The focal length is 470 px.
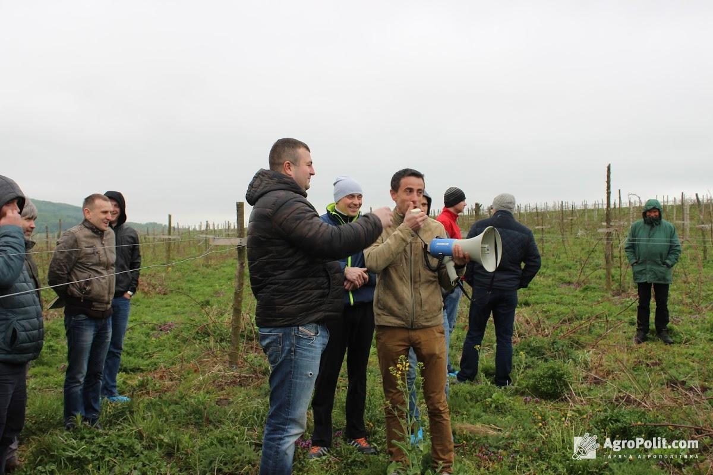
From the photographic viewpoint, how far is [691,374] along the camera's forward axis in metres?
5.16

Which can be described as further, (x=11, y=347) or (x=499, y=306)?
(x=499, y=306)

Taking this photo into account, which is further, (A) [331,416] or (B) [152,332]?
(B) [152,332]

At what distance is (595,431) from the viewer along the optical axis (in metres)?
3.62

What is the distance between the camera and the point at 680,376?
5277 millimetres

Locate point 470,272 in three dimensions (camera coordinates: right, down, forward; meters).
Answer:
(1.30, 0.39, 5.35)

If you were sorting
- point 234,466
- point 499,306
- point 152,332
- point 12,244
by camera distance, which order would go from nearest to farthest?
point 12,244 → point 234,466 → point 499,306 → point 152,332

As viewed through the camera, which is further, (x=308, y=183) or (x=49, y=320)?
(x=49, y=320)

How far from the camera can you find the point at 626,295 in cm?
995

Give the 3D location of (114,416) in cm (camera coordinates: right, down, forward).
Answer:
(-202, 150, 394)

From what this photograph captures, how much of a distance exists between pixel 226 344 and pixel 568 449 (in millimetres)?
4720

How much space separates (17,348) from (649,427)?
14.2 feet

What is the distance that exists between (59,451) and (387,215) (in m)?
2.78

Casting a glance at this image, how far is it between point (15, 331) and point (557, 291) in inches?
415

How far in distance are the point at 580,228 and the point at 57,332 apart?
2264 centimetres

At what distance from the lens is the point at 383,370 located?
3115 mm

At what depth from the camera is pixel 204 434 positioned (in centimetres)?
376

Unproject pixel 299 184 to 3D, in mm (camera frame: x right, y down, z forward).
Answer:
(-308, -289, 2566)

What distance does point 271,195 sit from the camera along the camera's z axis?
94.7 inches

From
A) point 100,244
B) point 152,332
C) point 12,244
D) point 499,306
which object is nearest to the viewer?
point 12,244

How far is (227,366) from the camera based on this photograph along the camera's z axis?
550 centimetres

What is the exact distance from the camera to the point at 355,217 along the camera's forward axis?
368cm

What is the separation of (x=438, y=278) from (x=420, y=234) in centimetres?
31
